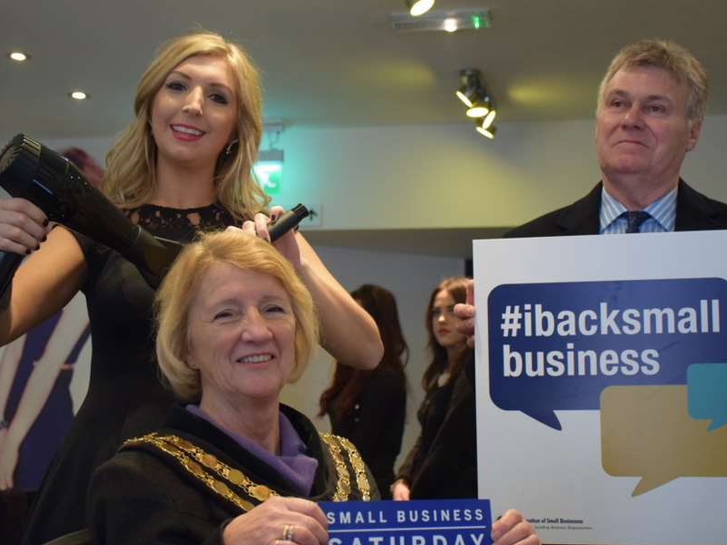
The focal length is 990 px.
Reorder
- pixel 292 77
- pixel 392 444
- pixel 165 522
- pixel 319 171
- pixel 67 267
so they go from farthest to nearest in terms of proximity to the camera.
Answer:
pixel 319 171
pixel 292 77
pixel 392 444
pixel 67 267
pixel 165 522

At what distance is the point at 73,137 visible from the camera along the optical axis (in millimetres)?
7684

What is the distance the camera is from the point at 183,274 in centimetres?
165

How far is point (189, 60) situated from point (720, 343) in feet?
3.67

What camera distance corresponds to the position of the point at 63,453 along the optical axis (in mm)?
1728

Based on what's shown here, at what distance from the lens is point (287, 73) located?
611 centimetres

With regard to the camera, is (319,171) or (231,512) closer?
(231,512)

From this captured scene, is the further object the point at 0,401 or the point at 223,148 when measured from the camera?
the point at 0,401

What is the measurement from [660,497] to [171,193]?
1076 millimetres

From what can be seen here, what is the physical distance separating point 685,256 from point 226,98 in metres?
0.93

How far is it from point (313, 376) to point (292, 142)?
1.88 meters

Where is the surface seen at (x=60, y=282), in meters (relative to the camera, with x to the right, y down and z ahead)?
(-0.56, 0.02, 1.80)

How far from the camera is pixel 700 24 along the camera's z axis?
5.19m

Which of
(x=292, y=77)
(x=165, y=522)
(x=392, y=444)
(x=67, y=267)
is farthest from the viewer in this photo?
(x=292, y=77)

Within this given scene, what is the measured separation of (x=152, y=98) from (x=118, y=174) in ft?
0.55

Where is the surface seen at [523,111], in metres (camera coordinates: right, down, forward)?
(1.10, -1.11, 6.84)

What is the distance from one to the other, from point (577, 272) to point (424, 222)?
5463 mm

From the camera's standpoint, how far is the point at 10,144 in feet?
5.02

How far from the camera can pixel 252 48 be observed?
18.7ft

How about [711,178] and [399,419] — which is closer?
[399,419]

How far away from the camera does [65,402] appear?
6.91m

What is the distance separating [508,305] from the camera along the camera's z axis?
1.70m

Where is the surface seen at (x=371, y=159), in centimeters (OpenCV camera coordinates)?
(6, -83, 730)
